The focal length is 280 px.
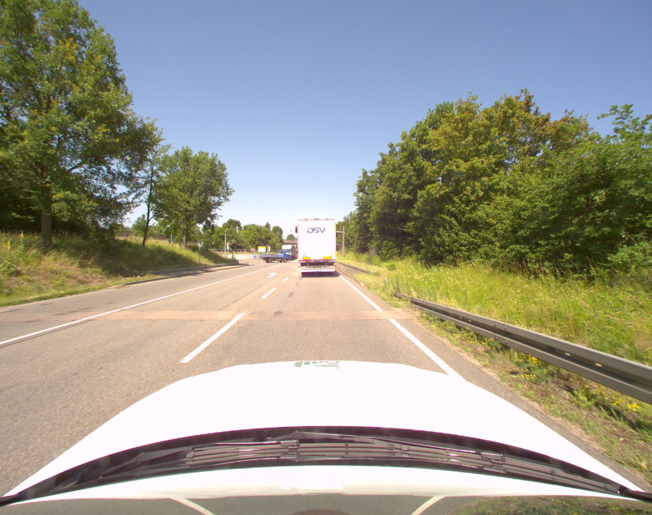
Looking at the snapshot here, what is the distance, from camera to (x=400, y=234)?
26435 millimetres

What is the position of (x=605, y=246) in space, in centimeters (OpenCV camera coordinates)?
(721, -29, 771)

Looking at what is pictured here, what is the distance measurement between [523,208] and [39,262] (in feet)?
71.9

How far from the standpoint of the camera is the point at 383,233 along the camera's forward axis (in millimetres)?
30270

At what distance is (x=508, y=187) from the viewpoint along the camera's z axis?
43.8ft

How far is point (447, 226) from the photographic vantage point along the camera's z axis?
50.0 ft

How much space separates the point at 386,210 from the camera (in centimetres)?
2509

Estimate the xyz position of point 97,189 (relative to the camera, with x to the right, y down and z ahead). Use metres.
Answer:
(-13.93, -4.11, 16.56)

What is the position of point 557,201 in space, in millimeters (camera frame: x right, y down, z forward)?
(7140, -1724, 9130)

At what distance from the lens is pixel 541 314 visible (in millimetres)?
6757

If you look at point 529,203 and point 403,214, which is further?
point 403,214

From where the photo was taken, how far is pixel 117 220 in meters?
20.3

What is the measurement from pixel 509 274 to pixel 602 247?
7.75 ft

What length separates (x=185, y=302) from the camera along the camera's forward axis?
9.10 meters

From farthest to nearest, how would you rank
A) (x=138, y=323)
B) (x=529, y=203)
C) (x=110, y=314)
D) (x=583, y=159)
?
(x=529, y=203) → (x=583, y=159) → (x=110, y=314) → (x=138, y=323)

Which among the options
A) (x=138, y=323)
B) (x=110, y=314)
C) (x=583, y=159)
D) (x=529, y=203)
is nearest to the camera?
(x=138, y=323)

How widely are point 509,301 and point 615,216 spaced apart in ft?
12.1

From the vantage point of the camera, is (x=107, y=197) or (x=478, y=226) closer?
(x=478, y=226)

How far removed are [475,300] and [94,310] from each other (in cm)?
1134

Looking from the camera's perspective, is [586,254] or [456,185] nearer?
[586,254]

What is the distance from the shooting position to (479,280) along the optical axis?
9.66 metres

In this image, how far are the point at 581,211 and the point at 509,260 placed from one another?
248cm

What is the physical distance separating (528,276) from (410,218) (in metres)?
13.5
